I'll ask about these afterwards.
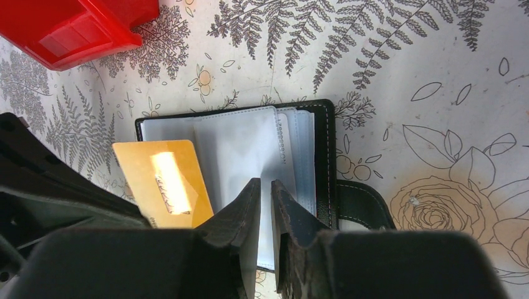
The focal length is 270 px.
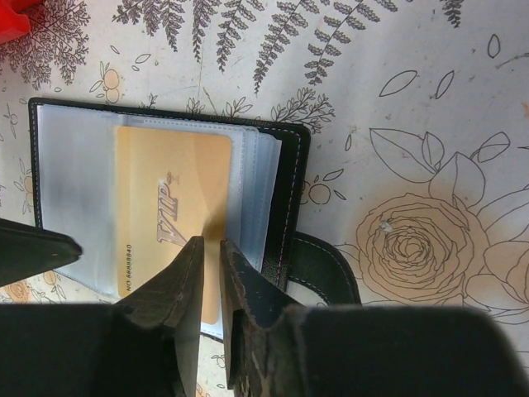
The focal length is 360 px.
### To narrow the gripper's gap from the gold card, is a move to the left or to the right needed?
left

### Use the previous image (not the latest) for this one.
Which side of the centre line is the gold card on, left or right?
left

